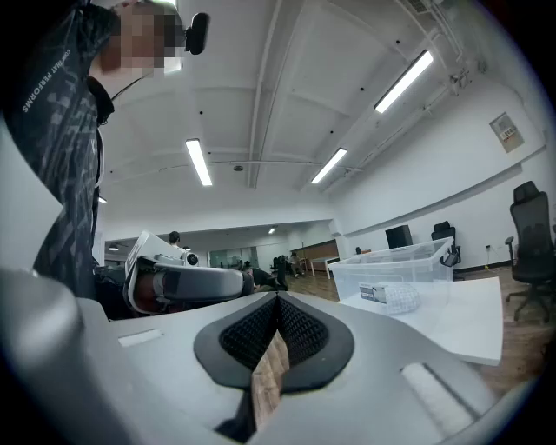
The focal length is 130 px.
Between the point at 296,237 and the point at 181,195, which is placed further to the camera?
the point at 296,237

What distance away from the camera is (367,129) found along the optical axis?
210.8 cm

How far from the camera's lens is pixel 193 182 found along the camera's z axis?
3580 millimetres

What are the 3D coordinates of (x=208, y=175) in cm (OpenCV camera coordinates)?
(-132.4, -98.7, 225.0)

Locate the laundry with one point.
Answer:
(402, 299)

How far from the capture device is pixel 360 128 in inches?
82.87

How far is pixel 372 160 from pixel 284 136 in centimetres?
243.8

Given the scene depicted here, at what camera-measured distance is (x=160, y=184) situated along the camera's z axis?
3190 mm

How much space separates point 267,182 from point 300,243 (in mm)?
3287

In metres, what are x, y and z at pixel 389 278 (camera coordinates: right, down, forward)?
(0.435, 0.201, 0.399)

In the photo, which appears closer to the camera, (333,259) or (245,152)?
(245,152)

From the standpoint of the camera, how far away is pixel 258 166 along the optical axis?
10.207 ft

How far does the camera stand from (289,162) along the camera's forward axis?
103.71 inches

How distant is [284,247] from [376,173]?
4.470 m

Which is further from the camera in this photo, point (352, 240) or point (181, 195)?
point (352, 240)

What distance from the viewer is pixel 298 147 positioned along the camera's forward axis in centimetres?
281.4

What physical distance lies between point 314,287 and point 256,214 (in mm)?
2867

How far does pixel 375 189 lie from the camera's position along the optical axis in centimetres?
296.4
